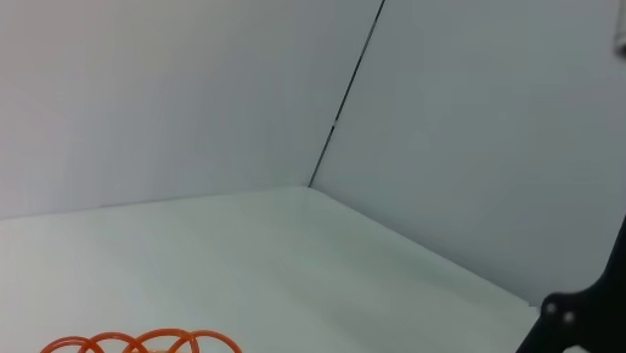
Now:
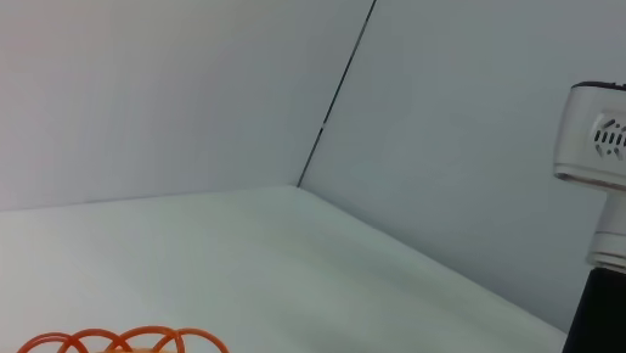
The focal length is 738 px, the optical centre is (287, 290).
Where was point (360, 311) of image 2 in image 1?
[372, 310]
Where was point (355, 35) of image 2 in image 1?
[364, 36]
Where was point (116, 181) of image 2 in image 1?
[129, 186]
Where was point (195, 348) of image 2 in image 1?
[209, 350]
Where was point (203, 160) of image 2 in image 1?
[215, 162]
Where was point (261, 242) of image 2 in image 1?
[274, 243]
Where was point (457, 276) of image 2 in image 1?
[469, 274]
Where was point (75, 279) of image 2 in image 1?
[92, 283]
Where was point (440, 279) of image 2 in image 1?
[452, 277]
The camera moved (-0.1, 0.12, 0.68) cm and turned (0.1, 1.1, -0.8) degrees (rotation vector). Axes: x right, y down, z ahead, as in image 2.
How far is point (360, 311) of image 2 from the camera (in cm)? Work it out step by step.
Same point in image 1: (372, 310)
Lens distortion: small
With the camera's turn undone = (372, 310) rotated by (-0.1, -1.1, 0.8) degrees = (357, 312)
Shift in x = 357 − 360 = -3 px, too small to triangulate
Depth ≈ 65.3 cm
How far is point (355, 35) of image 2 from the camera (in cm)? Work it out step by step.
Same point in image 1: (364, 36)
Lens distortion: small
With the camera's turn undone = (364, 36) rotated by (-0.1, -1.1, 0.8) degrees = (353, 39)
Shift in y = 39 − 35 = 4 px, too small to triangulate
Depth ≈ 86.2 cm
